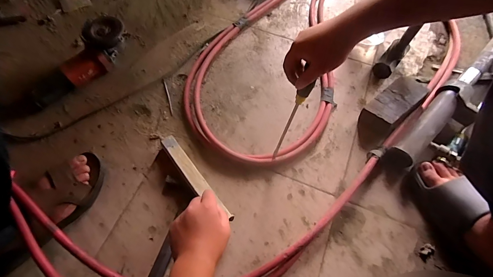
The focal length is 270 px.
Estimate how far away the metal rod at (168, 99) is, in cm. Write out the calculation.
Edge pixels: (163, 79), (172, 115)
True size ~ 9.3 cm
Size in the image = sqrt((172 - 163)**2 + (115 - 79)**2) = 37 px
Distance = focal length * true size / size in the image = 270 * 9.3 / 37 = 67.9 cm
